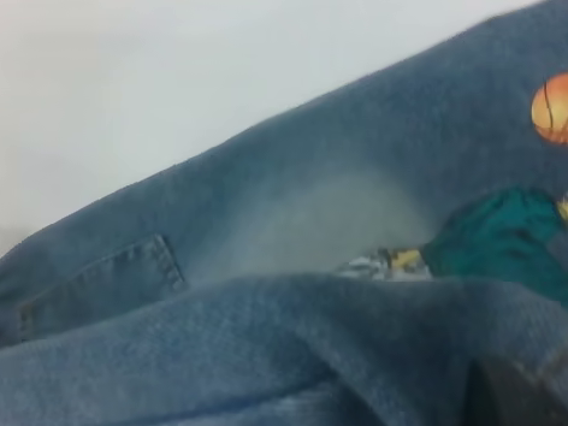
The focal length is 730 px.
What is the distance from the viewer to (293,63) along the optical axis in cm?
40.0

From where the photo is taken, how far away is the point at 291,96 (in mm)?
393

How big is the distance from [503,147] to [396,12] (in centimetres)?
9.9

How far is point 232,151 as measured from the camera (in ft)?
1.32

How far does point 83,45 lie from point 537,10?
1.058ft

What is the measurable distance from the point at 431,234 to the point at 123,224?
19.8cm

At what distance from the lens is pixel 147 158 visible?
444 millimetres

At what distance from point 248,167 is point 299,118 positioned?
0.04m

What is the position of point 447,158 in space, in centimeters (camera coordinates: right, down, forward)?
(7.1, -2.4, 32.5)

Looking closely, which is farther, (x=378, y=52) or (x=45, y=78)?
(x=45, y=78)

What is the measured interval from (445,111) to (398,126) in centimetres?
2.3

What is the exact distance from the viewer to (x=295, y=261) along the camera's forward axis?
0.35 meters

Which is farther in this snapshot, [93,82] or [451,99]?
[93,82]

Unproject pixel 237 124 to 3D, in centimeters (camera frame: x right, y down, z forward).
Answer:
(-2.6, -5.0, 40.9)

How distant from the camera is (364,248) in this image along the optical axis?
333mm

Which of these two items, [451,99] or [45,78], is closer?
[451,99]

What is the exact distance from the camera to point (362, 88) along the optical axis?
14.37 inches

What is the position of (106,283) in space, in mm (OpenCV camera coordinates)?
(-105, 42, 428)

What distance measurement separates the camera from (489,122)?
0.32 meters

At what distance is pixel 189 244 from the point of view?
401mm
